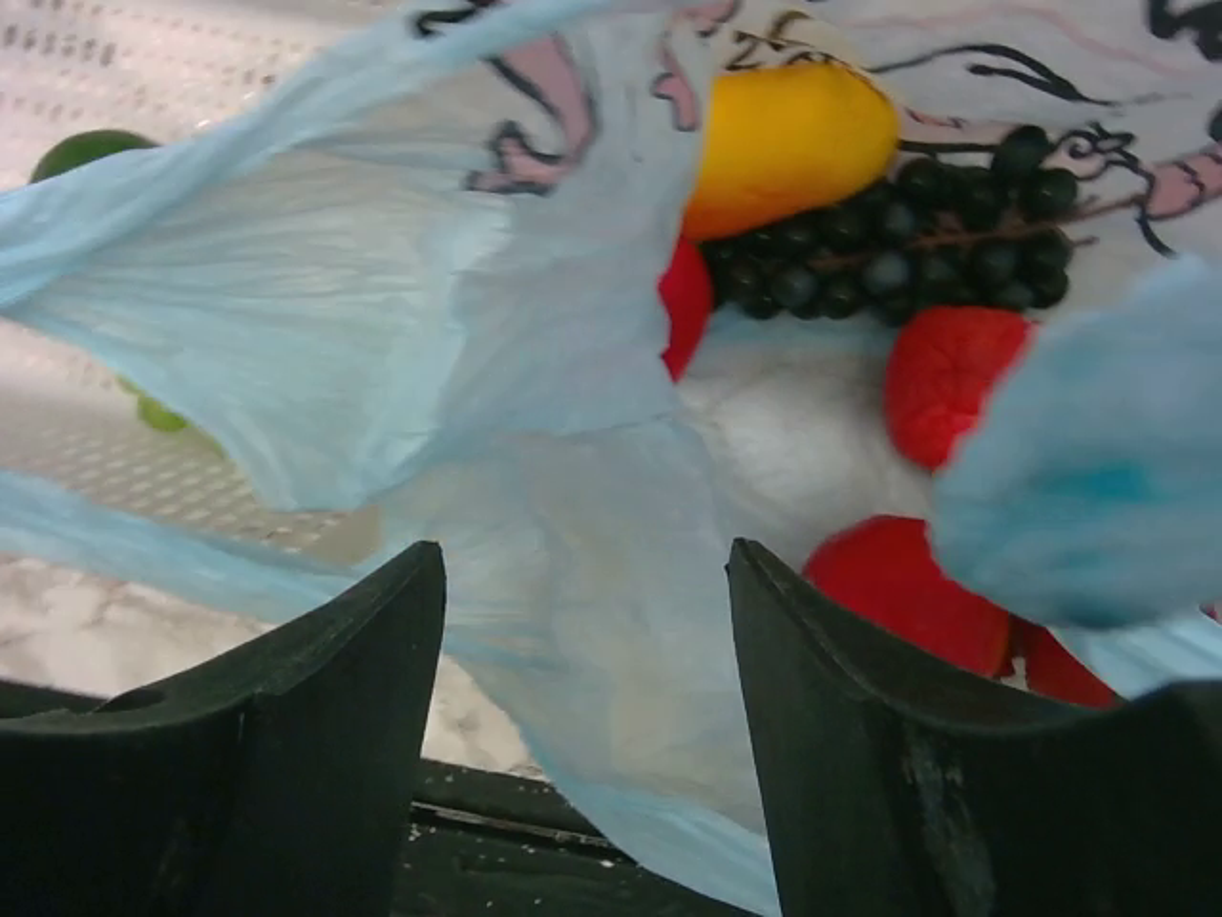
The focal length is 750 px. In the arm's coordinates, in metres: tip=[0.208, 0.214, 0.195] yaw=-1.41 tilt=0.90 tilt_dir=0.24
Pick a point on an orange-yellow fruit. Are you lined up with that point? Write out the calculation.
Orange-yellow fruit: pixel (781, 134)
Where the gripper would land, going straight down: (641, 516)
Offset right in the image ≈ 0.055 m
Offset up in the image ≈ 0.137 m
Image right, in the arm's axes = (cos(yaw), sin(yaw)) = (cos(-1.41), sin(-1.41)) = (0.160, -0.987)
Image up, in the arm's axes = (-sin(yaw), cos(yaw)) = (0.987, 0.160)
Move = offset right × image right + offset up × image up = 0.055 × (0.160, -0.987) + 0.137 × (0.987, 0.160) = (0.144, -0.032) m
Target = tip + move = (0.208, 0.214) + (0.144, -0.032) = (0.352, 0.182) m
Distance to move = √(0.144² + (-0.032)²) = 0.148 m
Lined up (within 0.02 m)? 0.148 ≥ 0.02, so no
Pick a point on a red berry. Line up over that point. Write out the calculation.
Red berry: pixel (957, 383)
Where the gripper would land, going straight down: (641, 516)
Offset right in the image ≈ 0.114 m
Offset up in the image ≈ 0.049 m
Image right, in the arm's axes = (cos(yaw), sin(yaw)) = (cos(-1.41), sin(-1.41)) = (0.160, -0.987)
Image up, in the arm's axes = (-sin(yaw), cos(yaw)) = (0.987, 0.160)
Move = offset right × image right + offset up × image up = 0.114 × (0.160, -0.987) + 0.049 × (0.987, 0.160) = (0.067, -0.105) m
Target = tip + move = (0.208, 0.214) + (0.067, -0.105) = (0.275, 0.109) m
Distance to move = √(0.067² + (-0.105)²) = 0.125 m
Lined up to begin with (within 0.02 m)? 0.125 ≥ 0.02, so no
